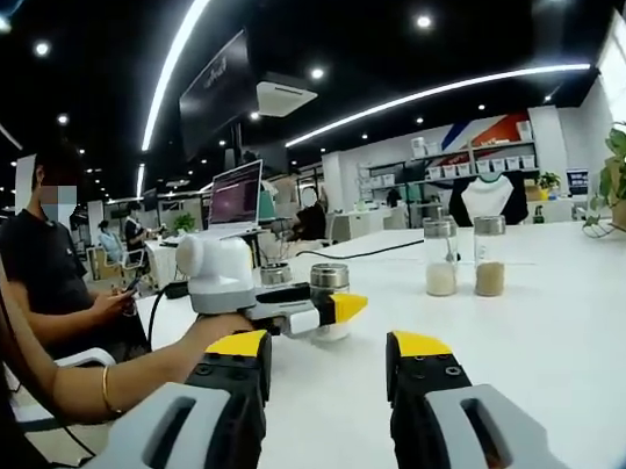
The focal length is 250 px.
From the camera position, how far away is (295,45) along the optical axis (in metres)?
2.305

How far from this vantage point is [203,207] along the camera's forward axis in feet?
17.059

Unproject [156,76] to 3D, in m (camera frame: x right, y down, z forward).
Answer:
(-2.023, -1.944, 2.126)

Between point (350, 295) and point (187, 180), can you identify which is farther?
point (187, 180)

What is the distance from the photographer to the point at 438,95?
377.3 centimetres

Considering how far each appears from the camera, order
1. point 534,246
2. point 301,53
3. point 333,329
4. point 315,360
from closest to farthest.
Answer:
1. point 315,360
2. point 333,329
3. point 534,246
4. point 301,53

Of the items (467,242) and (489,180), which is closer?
(467,242)

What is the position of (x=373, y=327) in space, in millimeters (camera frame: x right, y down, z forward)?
(79, 125, 303)

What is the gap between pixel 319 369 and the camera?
0.229 meters

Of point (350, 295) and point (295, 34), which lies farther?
point (295, 34)

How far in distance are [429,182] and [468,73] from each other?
103.51 inches

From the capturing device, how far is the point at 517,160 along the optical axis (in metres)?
3.259

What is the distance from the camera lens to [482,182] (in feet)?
3.390

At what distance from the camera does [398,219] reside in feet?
13.842

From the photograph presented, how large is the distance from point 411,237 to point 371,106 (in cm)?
412.7

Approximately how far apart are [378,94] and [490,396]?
466.5 cm

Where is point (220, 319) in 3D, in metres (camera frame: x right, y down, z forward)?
(-0.085, 0.077, 0.202)

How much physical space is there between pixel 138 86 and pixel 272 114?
2163 millimetres

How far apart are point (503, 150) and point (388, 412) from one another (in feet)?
17.299

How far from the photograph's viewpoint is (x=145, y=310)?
42.6 centimetres

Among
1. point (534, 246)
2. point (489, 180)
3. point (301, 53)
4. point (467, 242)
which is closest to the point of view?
point (534, 246)

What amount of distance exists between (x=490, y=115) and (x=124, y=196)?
8.782 m

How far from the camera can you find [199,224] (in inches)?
205.87
